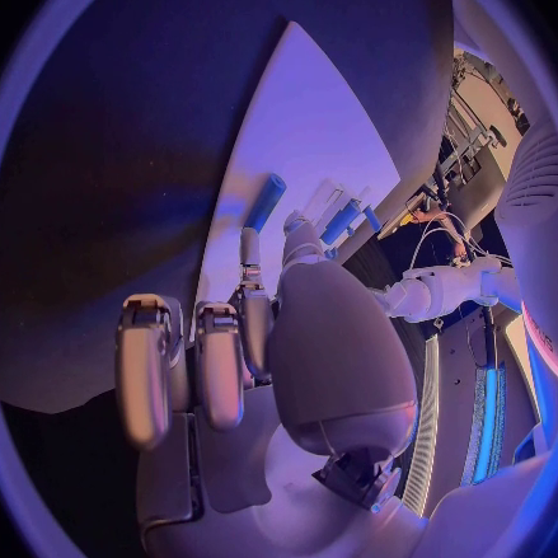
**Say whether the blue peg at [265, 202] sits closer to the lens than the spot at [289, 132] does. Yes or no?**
No

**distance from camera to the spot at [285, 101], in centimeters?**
7.5

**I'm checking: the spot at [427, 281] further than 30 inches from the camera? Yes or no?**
No

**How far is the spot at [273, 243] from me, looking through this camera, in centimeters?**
20.5

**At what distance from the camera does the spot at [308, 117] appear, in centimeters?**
9.1

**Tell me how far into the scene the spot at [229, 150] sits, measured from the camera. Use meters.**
0.087

